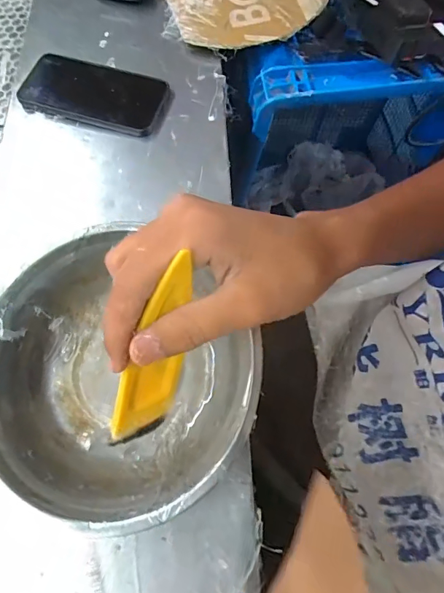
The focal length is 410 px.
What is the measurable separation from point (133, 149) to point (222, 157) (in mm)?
96

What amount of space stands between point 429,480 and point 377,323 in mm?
119

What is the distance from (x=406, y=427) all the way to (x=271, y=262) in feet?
0.754

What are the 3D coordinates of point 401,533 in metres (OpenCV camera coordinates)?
(0.139, 0.182, 0.356)

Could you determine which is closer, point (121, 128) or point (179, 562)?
point (179, 562)

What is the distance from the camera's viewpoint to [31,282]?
316 millimetres

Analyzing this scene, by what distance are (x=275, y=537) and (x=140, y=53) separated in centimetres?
54.0

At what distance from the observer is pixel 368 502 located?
1.204ft

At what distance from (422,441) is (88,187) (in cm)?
37.0

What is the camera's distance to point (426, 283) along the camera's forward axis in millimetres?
307

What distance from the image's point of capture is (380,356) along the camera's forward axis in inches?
14.21

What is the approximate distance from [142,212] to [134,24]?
275mm

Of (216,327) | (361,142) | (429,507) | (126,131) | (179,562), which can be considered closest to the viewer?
(216,327)

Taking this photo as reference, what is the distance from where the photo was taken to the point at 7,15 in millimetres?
505

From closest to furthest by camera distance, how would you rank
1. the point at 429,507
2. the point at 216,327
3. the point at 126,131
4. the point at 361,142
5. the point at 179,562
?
the point at 216,327 → the point at 179,562 → the point at 429,507 → the point at 126,131 → the point at 361,142

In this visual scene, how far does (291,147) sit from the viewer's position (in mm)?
1220

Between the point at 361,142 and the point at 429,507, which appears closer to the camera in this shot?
the point at 429,507

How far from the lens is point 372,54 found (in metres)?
0.460

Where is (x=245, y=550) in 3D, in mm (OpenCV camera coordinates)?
(15, 173, 310)

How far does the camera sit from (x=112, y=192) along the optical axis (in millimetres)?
401

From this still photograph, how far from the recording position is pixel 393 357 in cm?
35.2

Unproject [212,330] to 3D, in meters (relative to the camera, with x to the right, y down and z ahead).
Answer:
(-0.005, 0.014, 0.194)

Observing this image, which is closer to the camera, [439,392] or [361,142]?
[439,392]
